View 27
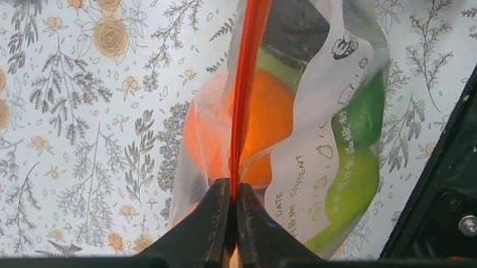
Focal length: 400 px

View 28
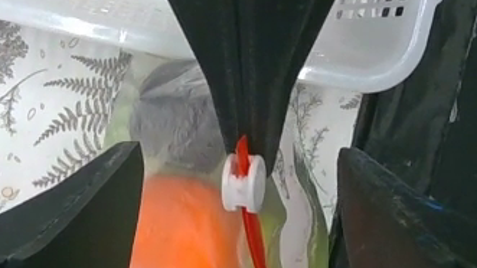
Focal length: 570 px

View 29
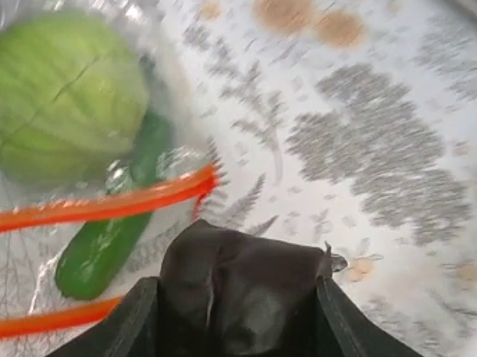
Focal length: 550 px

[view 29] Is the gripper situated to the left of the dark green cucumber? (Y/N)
N
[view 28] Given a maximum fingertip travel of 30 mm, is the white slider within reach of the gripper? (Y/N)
Y
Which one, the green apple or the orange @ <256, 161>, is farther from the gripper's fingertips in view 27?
The green apple
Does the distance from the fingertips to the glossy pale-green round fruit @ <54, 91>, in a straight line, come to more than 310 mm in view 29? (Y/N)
N
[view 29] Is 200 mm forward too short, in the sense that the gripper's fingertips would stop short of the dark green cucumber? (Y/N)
N
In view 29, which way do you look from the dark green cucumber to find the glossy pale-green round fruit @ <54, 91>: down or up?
Up
